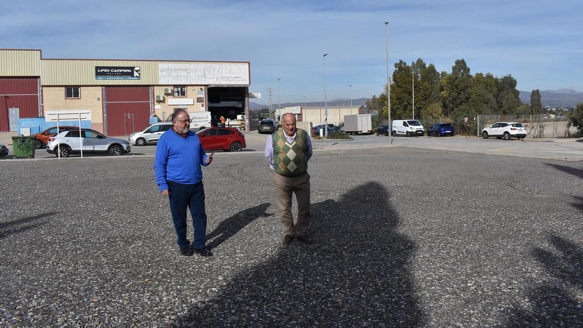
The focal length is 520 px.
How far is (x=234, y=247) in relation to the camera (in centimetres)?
706

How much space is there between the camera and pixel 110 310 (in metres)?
4.78

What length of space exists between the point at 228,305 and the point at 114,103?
5217 centimetres

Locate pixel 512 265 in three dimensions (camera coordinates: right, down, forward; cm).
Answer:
(259, 118, 610)

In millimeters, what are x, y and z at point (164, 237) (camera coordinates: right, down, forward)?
(-1848, 1071, 7625)

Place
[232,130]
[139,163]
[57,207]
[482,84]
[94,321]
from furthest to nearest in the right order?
[482,84], [232,130], [139,163], [57,207], [94,321]

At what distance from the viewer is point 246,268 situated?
606 centimetres

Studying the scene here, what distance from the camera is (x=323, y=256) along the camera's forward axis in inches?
256

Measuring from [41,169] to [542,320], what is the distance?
1706 cm

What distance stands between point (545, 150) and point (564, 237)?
21860mm

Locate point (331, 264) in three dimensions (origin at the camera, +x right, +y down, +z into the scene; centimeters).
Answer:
(47, 119, 619)

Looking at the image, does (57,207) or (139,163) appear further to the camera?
(139,163)

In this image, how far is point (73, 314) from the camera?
15.3 feet

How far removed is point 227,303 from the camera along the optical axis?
16.2 feet

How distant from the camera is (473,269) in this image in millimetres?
5918

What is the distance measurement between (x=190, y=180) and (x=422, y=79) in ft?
228

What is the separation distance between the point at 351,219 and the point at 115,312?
4.86m

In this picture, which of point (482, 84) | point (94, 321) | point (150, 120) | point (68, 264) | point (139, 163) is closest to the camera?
point (94, 321)

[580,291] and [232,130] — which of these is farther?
[232,130]

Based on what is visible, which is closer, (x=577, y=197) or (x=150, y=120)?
(x=577, y=197)

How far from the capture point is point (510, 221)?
8641 mm

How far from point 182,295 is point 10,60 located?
174 feet

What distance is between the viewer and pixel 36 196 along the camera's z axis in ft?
38.5
